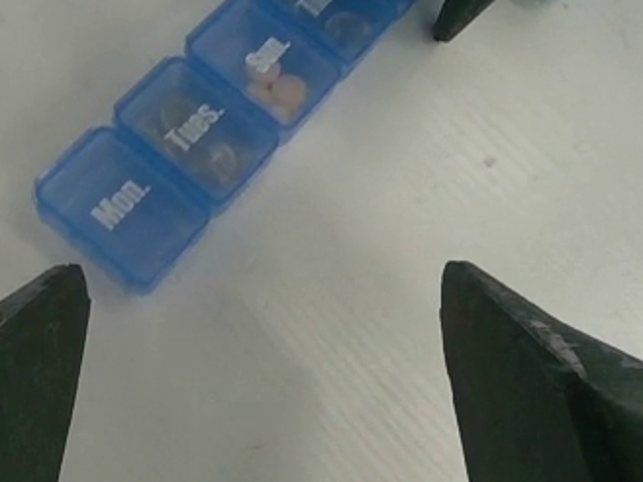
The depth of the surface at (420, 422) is 8.2 inches.
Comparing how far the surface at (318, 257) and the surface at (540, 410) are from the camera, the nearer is the surface at (540, 410).
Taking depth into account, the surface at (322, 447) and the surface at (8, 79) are 5.3 inches apart.
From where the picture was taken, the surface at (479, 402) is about 4.9 inches away.
